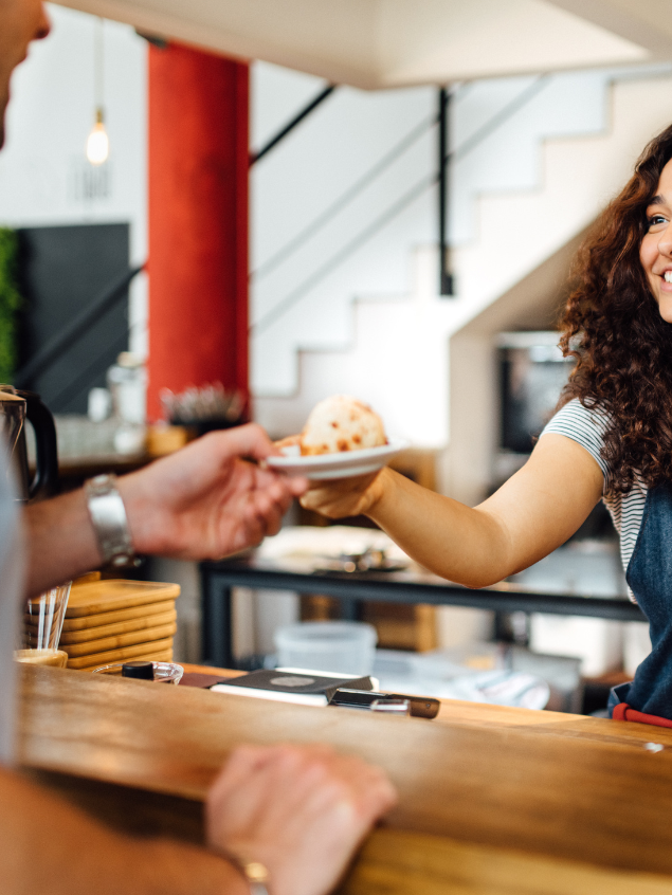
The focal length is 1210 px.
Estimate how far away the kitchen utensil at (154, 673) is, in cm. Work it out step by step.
Edges: (95, 668), (181, 678)
Real size ≈ 12.4 cm
Apparent size = sqrt((181 - 95)^2 + (678 - 668)^2) = 87 px
Distance = focal length * real size / apparent size = 1210 * 12.4 / 87 = 172.5 cm
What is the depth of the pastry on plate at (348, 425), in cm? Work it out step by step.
Edges: (299, 443), (385, 432)
Real size ≈ 9.1 cm
Apparent size = sqrt((385 - 299)^2 + (443 - 432)^2) = 87 px
Distance = focal length * real size / apparent size = 1210 * 9.1 / 87 = 126.6 cm
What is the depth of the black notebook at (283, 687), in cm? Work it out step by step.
Edges: (210, 688), (377, 681)
Real size ≈ 22.6 cm
Apparent size = sqrt((377 - 210)^2 + (688 - 681)^2) = 167 px
Distance = focal length * real size / apparent size = 1210 * 22.6 / 167 = 163.7 cm
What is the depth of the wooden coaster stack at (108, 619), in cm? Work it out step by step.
Edges: (62, 624), (175, 624)
Real size ≈ 18.1 cm
Apparent size = 175 - 62 = 113 px
Distance = focal length * real size / apparent size = 1210 * 18.1 / 113 = 193.8 cm
